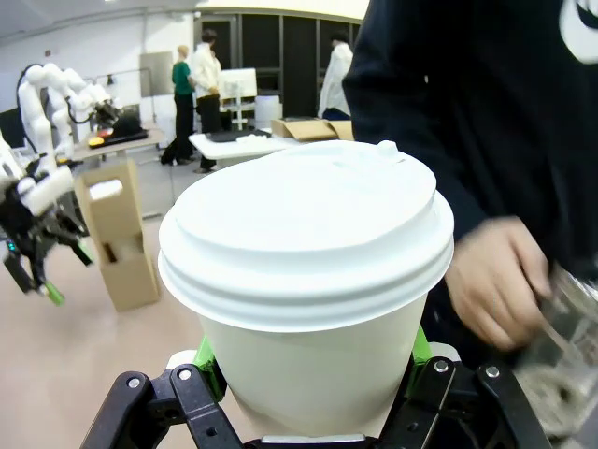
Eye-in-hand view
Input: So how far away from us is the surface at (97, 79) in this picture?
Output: It's 15.8 feet away.
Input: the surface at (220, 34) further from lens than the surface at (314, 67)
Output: no
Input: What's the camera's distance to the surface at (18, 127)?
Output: The surface at (18, 127) sits about 6.6 feet away.
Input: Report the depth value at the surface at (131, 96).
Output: Depth: 17.2 feet.
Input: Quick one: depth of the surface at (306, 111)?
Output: Looks like 22.8 feet.
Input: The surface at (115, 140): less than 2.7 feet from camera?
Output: no
